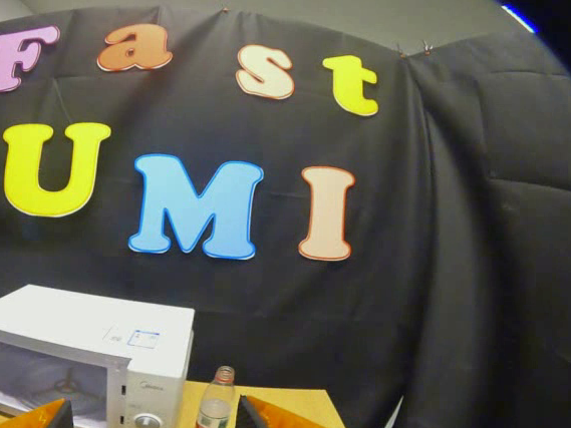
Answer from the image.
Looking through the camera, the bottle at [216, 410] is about 45.2 cm away.
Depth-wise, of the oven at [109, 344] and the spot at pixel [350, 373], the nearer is the oven at [109, 344].
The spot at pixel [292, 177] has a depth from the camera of 94.5 cm.
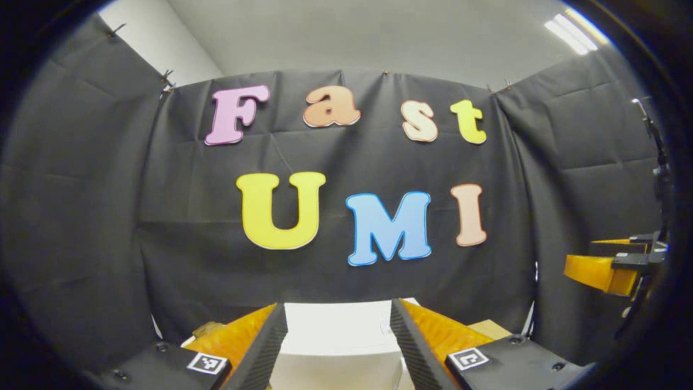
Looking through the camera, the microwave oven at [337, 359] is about 35.1 cm away.
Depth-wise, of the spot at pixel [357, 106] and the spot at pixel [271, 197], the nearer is the spot at pixel [271, 197].
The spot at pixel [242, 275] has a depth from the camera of 74.2 cm.
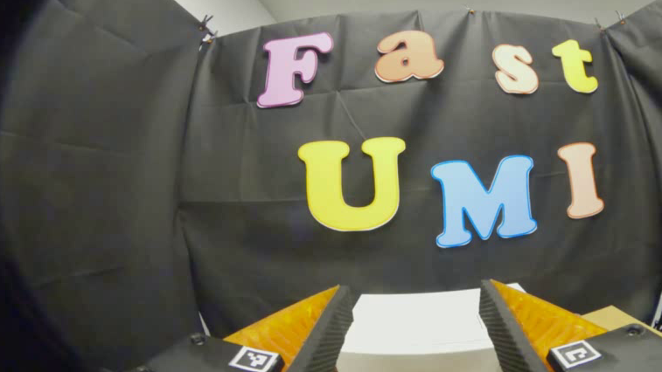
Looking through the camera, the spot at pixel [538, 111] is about 77.8 cm away.
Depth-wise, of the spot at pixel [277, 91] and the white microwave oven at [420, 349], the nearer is the white microwave oven at [420, 349].
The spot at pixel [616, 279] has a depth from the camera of 57.1 cm.
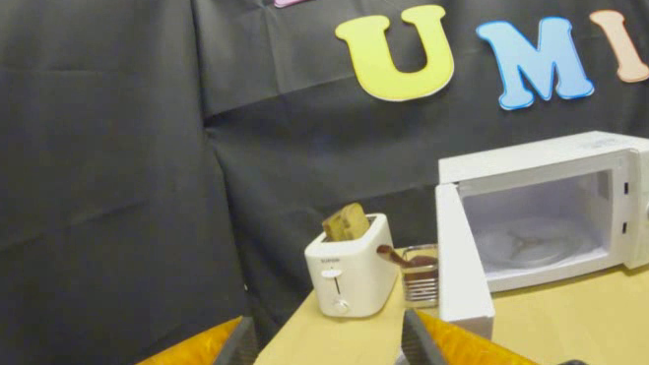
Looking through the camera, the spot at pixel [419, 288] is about 56.3 cm away.
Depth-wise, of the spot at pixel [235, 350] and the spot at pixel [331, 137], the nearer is the spot at pixel [235, 350].
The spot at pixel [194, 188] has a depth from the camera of 86.8 cm.
